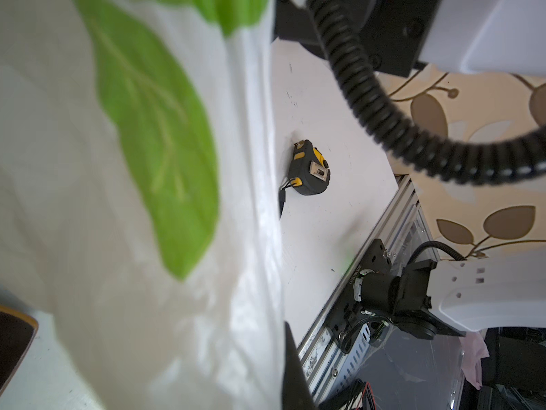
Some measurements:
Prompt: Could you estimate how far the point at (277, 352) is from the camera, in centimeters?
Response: about 7.4 cm

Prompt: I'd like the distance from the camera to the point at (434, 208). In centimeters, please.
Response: about 56.9 cm

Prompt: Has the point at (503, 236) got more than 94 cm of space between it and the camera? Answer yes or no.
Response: no

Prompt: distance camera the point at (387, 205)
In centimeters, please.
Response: about 49.7 cm

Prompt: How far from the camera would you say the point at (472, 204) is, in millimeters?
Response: about 507 mm

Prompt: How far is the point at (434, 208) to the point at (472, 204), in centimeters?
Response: about 7.5 cm

